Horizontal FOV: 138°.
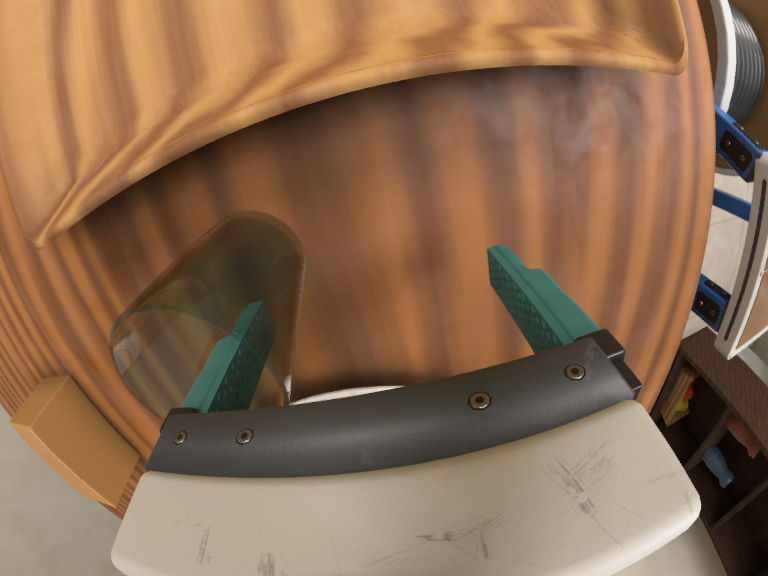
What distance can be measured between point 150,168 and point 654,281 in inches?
13.85

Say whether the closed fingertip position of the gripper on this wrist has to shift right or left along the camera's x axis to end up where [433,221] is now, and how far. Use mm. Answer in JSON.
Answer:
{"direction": "right", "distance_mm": 32}

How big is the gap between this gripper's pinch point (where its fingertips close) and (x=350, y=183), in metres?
0.062

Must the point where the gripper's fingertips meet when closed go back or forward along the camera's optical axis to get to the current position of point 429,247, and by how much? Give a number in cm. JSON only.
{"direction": "forward", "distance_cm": 3.3}

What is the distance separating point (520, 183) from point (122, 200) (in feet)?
0.836

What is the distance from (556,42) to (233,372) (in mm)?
193

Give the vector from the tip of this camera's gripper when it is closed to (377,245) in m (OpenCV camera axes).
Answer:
(0.000, -0.027, 0.032)

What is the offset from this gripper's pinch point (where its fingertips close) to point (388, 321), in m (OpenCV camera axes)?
(0.007, 0.020, 0.057)

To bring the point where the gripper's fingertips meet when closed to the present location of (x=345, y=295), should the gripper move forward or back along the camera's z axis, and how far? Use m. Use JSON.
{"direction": "forward", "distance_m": 0.047}

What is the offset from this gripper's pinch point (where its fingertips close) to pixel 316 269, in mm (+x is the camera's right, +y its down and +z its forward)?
(-37, -13, 37)

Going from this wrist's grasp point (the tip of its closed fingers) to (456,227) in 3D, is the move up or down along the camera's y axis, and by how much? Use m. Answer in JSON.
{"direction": "up", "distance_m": 0.037}

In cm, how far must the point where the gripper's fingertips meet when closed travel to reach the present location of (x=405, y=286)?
4.8

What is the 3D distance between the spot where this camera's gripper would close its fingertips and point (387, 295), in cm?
4.8

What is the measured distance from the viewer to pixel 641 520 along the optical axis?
0.026 m

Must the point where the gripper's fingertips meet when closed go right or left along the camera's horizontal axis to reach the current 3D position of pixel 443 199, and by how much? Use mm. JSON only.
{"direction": "right", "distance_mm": 37}

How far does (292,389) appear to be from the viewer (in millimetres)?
238

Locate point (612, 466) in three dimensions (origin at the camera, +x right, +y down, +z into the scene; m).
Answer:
(0.035, 0.028, 0.035)

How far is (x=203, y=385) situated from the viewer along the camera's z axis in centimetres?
10.0

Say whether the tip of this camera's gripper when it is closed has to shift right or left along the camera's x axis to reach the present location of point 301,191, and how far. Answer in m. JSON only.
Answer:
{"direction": "left", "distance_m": 0.041}

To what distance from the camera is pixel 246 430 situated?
62 mm
